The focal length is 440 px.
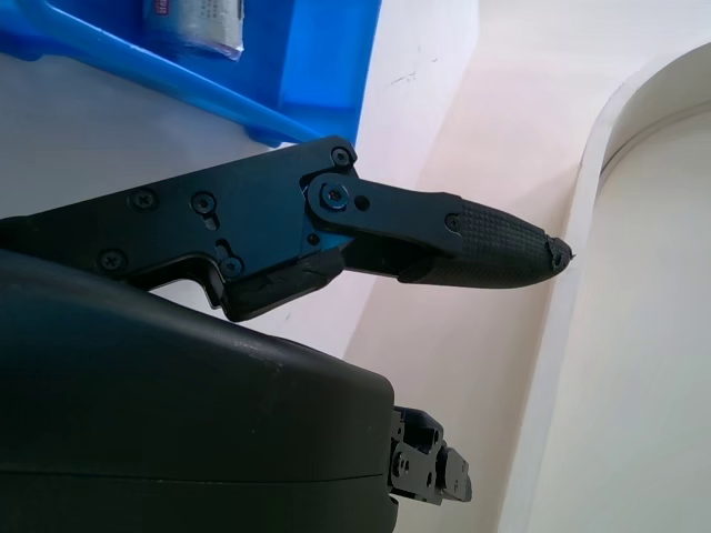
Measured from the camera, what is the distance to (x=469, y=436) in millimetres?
636

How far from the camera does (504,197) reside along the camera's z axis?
0.842 metres

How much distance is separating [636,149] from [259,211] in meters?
0.924

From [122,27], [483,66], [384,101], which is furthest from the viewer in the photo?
[483,66]

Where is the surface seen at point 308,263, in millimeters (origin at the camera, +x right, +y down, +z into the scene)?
(-11, -1, 86)

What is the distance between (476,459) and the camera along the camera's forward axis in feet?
2.036

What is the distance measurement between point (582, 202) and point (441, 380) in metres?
0.331

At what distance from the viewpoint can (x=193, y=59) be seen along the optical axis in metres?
0.246

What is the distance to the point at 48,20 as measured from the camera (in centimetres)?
12.5

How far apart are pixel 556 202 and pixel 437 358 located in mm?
373

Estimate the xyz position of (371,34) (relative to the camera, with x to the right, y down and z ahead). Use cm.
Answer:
(0.4, -15.2, 28.3)

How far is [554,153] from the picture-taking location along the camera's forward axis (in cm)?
84.3

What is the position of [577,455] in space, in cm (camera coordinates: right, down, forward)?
(31.0, 27.4, 63.1)

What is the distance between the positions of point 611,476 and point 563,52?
81.9cm

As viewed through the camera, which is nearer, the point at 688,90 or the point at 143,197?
the point at 143,197

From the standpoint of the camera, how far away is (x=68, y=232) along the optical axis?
7.1 cm

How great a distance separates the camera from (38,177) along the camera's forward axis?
18.6cm

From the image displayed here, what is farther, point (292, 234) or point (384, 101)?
point (384, 101)

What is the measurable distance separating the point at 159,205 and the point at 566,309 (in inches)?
20.65

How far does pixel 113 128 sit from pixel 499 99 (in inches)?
34.76

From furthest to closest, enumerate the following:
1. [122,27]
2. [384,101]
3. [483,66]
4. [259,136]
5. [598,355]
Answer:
[483,66] > [598,355] > [384,101] > [259,136] > [122,27]

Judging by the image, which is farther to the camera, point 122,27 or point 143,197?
point 122,27

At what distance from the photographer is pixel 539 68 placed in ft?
3.045
